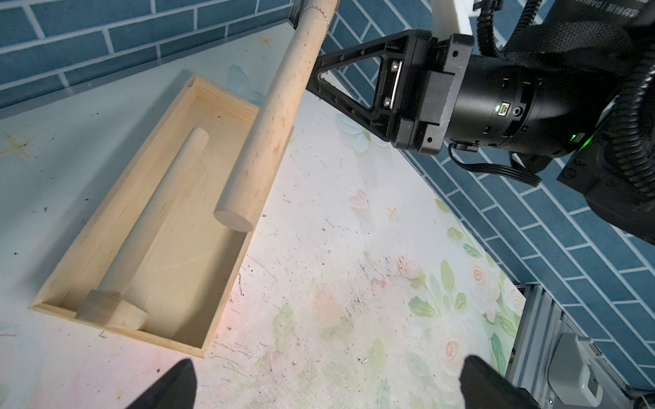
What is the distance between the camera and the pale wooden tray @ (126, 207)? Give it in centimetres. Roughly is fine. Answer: Approximately 31 cm
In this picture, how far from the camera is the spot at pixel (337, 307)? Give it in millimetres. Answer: Approximately 376 mm
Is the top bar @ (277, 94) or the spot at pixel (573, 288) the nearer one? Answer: The top bar @ (277, 94)
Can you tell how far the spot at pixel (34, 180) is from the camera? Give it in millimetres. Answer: Approximately 289 mm
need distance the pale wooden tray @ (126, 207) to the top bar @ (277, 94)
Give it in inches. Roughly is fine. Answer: Approximately 10 in
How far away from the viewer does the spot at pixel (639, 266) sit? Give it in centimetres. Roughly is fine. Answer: Approximately 44 cm
